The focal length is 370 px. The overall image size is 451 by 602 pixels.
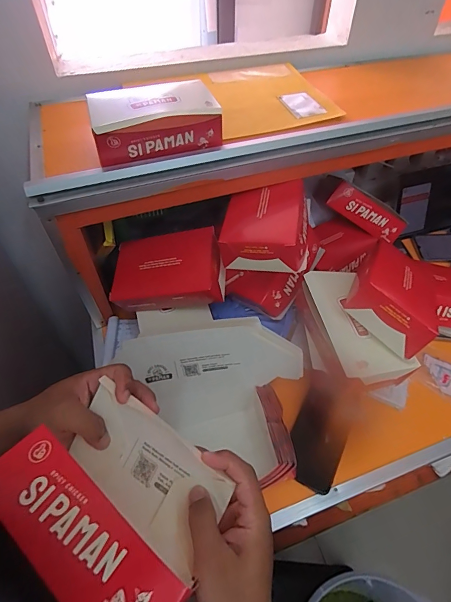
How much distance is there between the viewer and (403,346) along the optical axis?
0.51 metres

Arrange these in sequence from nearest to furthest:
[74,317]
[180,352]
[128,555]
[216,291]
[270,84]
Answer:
1. [128,555]
2. [180,352]
3. [216,291]
4. [270,84]
5. [74,317]

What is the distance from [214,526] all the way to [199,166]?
1.356 feet

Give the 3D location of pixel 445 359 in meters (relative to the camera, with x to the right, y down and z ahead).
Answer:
(0.397, 0.101, 0.672)

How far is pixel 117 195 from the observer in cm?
48.4

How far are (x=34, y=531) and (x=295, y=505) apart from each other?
371mm

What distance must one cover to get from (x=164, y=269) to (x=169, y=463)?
28.4 cm

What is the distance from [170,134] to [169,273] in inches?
8.25

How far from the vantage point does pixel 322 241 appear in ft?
2.45

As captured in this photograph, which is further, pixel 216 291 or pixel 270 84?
pixel 270 84

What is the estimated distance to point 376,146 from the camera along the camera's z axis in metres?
0.56

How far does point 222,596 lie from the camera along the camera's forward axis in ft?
1.07

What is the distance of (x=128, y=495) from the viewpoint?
0.40 meters

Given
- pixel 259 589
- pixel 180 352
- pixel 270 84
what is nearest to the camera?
pixel 259 589

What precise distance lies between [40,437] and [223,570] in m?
0.19

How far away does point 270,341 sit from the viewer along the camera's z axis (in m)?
0.53

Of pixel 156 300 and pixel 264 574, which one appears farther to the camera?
pixel 156 300

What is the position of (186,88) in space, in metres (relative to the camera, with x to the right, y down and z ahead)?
(-0.058, -0.312, 0.500)

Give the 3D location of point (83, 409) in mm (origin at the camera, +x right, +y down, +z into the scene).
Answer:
(-145, 106, 394)

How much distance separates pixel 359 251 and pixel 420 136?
24.7 cm

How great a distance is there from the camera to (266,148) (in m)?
0.52

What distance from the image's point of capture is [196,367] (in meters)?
0.55

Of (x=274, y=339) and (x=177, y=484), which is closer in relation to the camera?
(x=177, y=484)
